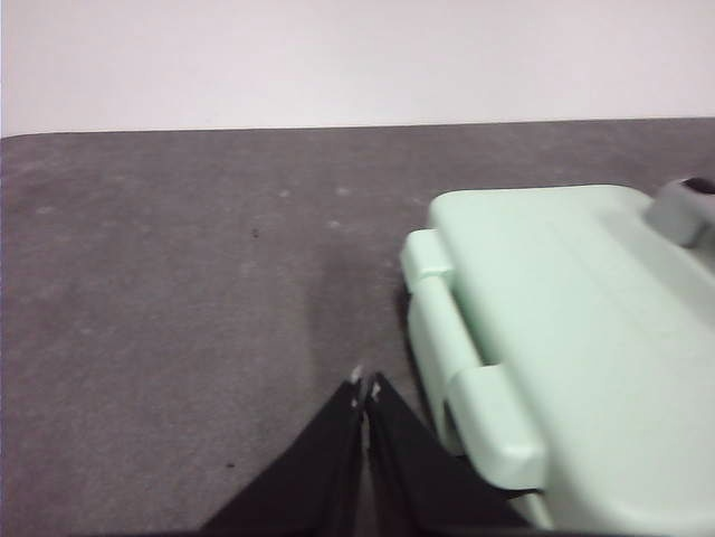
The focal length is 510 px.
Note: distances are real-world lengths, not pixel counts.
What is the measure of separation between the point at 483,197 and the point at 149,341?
0.844 feet

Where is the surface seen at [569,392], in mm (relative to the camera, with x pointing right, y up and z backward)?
(86, -52, -216)

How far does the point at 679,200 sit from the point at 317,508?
0.309 metres

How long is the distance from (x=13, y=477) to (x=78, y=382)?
6.8 cm

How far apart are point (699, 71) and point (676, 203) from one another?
2.016 ft

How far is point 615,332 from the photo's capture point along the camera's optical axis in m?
0.245

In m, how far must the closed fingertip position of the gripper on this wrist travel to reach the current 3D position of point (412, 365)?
0.230

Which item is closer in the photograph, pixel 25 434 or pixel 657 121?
pixel 25 434

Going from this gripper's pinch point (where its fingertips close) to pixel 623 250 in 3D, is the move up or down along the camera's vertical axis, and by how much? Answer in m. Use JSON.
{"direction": "up", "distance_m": 0.041}

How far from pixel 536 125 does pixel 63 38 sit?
0.627m

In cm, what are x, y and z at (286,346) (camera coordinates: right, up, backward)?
(-5.6, -5.4, -35.8)

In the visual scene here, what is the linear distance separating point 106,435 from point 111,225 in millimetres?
251

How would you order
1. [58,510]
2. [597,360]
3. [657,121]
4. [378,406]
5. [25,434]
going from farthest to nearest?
[657,121], [25,434], [58,510], [597,360], [378,406]

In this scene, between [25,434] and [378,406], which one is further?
[25,434]

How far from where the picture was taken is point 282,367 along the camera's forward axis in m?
0.342

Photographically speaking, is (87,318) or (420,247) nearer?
(420,247)

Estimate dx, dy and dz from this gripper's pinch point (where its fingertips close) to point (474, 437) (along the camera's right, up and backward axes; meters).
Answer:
(0.045, -0.042, -0.094)

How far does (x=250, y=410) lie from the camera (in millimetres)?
313

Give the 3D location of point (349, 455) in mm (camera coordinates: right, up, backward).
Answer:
(-3, -34, -92)

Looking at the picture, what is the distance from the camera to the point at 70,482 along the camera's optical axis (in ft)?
0.889

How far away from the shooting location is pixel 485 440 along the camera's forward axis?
21.1 cm

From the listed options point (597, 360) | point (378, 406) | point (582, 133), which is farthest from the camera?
point (582, 133)

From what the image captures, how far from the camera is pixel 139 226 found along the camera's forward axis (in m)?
0.484

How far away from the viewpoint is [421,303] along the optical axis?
294mm

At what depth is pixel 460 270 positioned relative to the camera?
29.8 cm

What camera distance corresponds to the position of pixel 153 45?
2.060ft

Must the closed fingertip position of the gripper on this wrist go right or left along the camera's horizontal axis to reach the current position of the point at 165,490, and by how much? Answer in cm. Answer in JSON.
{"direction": "left", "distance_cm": 10.6}
